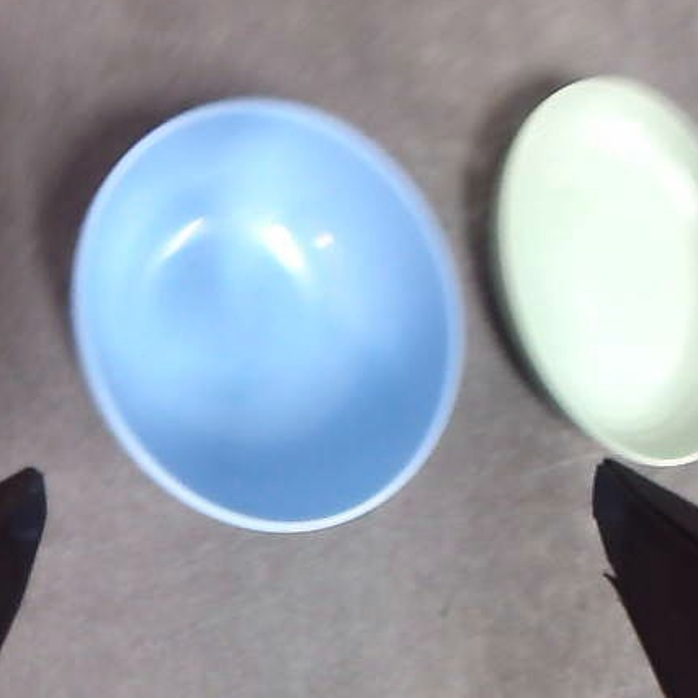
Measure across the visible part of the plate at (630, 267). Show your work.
Real span ~ 19.7 cm
Opposite edges: (564, 87), (689, 462)
Apparent span = sqrt((689 - 564)**2 + (462 - 87)**2) = 395 px
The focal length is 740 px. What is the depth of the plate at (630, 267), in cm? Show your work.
Depth = focal length * real span / apparent span = 740 * 19.7 / 395 = 36.9 cm
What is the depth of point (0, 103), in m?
0.252
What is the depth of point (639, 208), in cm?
41.9
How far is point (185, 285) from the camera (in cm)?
26.9
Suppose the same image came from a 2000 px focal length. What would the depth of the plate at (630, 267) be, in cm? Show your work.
Depth = focal length * real span / apparent span = 2000 * 19.7 / 395 = 99.7 cm
